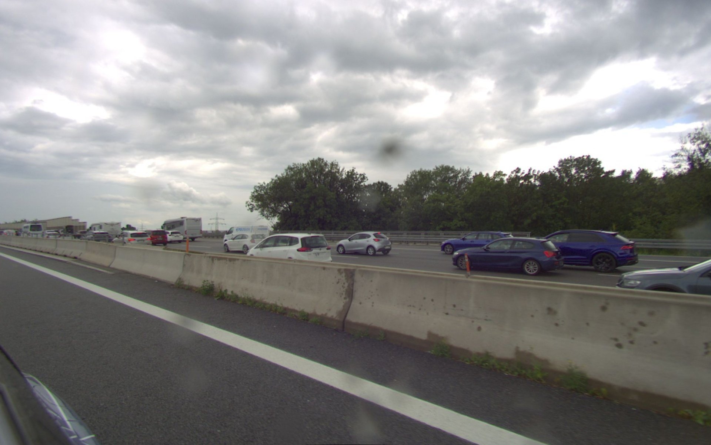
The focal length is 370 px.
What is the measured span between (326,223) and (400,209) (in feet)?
53.1

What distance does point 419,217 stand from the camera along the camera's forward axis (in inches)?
2869

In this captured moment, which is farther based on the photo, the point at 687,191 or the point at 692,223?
the point at 687,191

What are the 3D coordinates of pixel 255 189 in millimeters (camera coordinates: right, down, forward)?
(-19654, -6475, 76951)

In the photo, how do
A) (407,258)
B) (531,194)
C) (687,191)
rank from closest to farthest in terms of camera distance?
(407,258) < (687,191) < (531,194)

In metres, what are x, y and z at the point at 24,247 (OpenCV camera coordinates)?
(-23.24, 1.83, 26.43)

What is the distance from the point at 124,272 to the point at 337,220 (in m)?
64.4

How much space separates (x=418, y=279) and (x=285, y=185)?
68703 mm

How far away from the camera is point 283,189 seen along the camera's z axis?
253ft

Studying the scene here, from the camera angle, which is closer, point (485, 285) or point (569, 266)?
point (485, 285)

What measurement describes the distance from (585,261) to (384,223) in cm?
6480

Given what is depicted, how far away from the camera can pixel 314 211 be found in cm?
7538

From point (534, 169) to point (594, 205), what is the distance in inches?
600

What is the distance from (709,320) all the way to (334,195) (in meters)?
72.7

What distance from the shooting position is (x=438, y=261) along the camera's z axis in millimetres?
19353

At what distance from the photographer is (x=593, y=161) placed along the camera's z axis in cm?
7097

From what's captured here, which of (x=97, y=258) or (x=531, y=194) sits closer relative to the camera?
(x=97, y=258)

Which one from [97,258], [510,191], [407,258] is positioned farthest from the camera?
[510,191]

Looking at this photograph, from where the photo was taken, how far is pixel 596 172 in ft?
229

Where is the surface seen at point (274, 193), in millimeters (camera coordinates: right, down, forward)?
(-16000, -5833, 78534)

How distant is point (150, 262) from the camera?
11.0 metres

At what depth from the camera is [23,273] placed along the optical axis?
12.2 meters

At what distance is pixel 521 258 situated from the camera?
1409 cm
